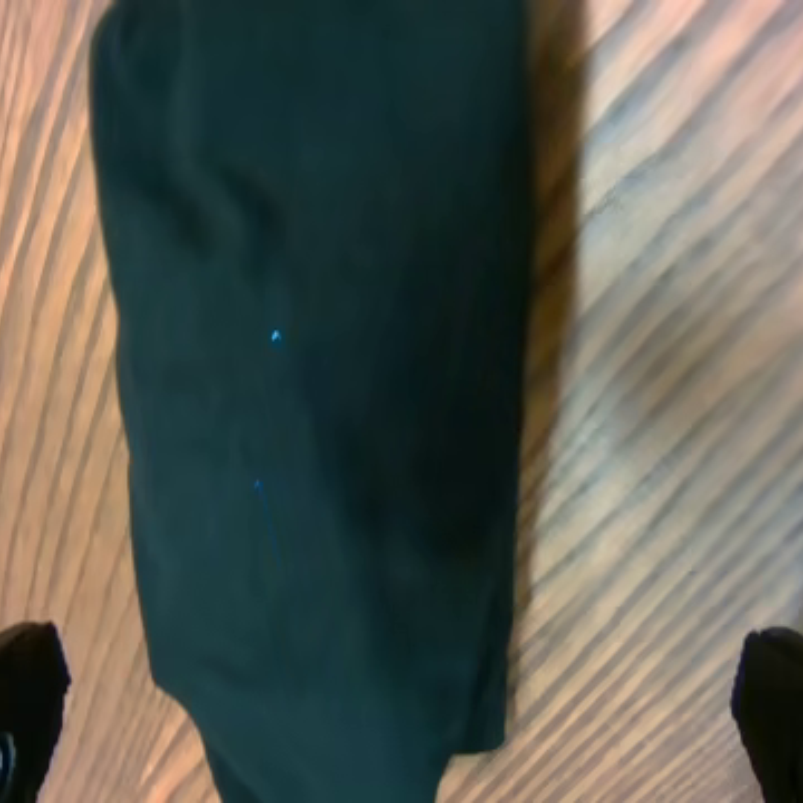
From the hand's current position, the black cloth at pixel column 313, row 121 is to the left.
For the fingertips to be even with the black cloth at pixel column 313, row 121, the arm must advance 9.5 cm.
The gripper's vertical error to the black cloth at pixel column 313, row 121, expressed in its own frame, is 6.1 cm up.
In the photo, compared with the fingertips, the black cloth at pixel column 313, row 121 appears higher.
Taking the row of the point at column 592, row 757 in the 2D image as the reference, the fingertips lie above it.
